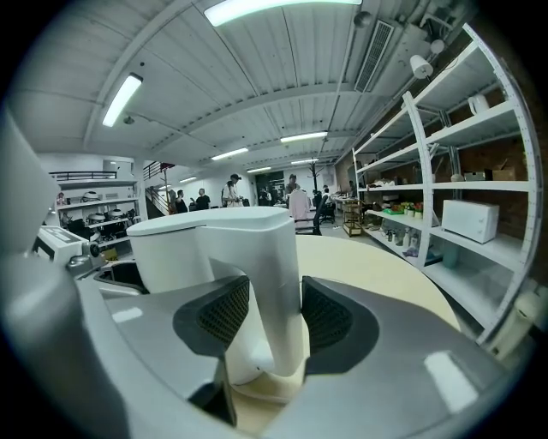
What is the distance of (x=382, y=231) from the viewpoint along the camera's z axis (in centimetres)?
201.3

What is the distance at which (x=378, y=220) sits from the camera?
7.637 ft

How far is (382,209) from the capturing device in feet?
6.309

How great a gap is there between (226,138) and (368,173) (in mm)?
4042

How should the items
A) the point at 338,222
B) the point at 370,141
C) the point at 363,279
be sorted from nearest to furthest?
the point at 363,279
the point at 370,141
the point at 338,222

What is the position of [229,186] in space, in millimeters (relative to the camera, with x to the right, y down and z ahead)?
(-1105, -748, 3084)

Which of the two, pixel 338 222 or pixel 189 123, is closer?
pixel 189 123

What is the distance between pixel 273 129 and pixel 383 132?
2.742 metres

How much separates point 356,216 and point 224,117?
3714mm

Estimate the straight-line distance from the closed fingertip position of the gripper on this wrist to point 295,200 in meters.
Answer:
2.973

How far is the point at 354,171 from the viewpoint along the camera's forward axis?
340.3cm

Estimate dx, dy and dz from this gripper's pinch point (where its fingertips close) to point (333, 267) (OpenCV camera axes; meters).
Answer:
(0.204, 0.115, 0.288)

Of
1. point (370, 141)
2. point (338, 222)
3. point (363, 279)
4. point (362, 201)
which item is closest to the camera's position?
point (363, 279)

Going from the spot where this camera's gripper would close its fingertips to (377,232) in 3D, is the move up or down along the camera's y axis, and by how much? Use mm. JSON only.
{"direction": "down", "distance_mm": 255}

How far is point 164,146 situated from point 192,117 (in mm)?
1293

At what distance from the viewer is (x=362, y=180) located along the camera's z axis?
2784 millimetres

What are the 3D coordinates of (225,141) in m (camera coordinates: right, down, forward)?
(-1.490, -2.307, 3.505)

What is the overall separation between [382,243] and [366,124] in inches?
122.64

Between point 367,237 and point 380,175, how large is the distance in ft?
5.075

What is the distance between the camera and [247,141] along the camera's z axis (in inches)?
148.00

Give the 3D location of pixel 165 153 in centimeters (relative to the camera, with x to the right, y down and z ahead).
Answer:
(-348.5, -203.7, 319.1)

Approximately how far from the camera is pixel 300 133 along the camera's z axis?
3.526 m

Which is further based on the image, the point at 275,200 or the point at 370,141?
the point at 275,200

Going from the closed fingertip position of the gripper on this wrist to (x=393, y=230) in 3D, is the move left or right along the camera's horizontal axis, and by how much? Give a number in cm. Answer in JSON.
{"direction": "right", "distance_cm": 191.1}

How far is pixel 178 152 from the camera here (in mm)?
3409

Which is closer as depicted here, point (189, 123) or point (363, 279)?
point (363, 279)

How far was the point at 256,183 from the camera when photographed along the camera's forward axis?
16.070ft
